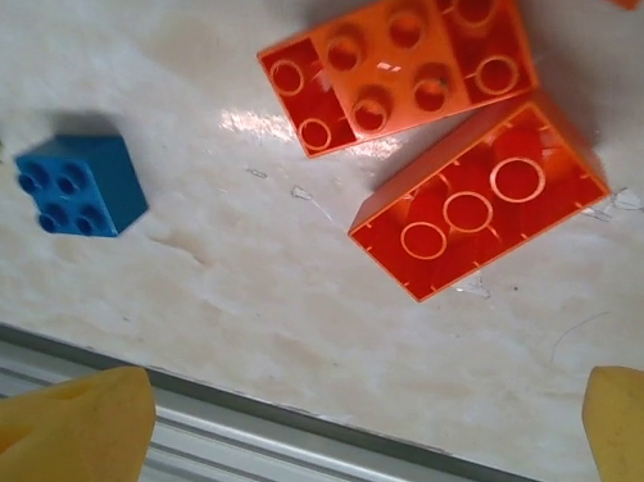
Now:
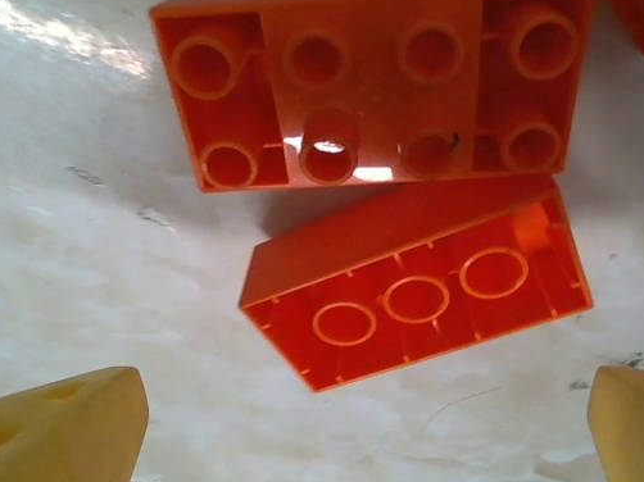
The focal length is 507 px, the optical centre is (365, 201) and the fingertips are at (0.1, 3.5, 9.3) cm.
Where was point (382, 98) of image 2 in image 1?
[390, 69]
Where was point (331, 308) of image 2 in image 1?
[410, 228]
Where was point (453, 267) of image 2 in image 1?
[490, 182]
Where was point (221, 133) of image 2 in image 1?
[306, 115]
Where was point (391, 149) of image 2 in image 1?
[407, 101]
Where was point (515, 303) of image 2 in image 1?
[545, 203]
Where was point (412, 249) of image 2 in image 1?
[444, 168]
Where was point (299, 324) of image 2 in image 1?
[392, 245]
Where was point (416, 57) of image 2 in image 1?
[399, 37]
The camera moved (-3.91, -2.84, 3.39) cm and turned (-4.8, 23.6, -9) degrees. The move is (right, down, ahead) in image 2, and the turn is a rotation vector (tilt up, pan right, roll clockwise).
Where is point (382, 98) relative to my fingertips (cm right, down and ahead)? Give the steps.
In image 1: (390, 69)
Lens distortion: small
Without the rotation = (390, 69) rotated by (4.8, -23.6, 9) degrees = (198, 1)
Parallax in x = 198 − 382 = -184 px
Pixels from centre = 198 − 365 = -167 px
Depth = (focal length × move right − pixels from centre × move ahead) / parallax = (507 × (-3.91) − (-167) × 3.39) / (-184) = (-1982.37 − (-566.13)) / (-184) = -1416.24 / (-184) = 7.7 cm
Right of the camera = (x − centre x) × depth / focal length = (382 − 365) × 7.7 / 507 = 0.3 cm
Down from the camera = (y − centre y) × depth / focal length = (98 − 201) × 7.7 / 507 = -1.6 cm
From the fingertips = (right, down, depth) − fingertips = (0.3, -1.6, 7.7) − (0.1, 3.5, 9.3) = (0.2, -5.1, -1.6) cm
Between the fingers? no
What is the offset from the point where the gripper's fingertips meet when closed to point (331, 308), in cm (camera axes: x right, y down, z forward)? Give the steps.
In image 1: (410, 228)
Lens distortion: small
Without the rotation = (410, 228) rotated by (4.8, -23.6, 9) degrees = (194, 175)
Parallax in x = 194 − 331 = -137 px
Pixels from centre = 194 − 365 = -171 px
Depth = (focal length × move right − pixels from centre × move ahead) / parallax = (507 × (-3.91) − (-171) × 3.39) / (-137) = (-1982.37 − (-579.69)) / (-137) = -1402.68 / (-137) = 10.2 cm
Right of the camera = (x − centre x) × depth / focal length = (331 − 365) × 10.2 / 507 = -0.7 cm
Down from the camera = (y − centre y) × depth / focal length = (308 − 201) × 10.2 / 507 = 2.2 cm
From the fingertips = (right, down, depth) − fingertips = (-0.7, 2.2, 10.2) − (0.1, 3.5, 9.3) = (-0.8, -1.3, 0.9) cm
Between the fingers? maybe
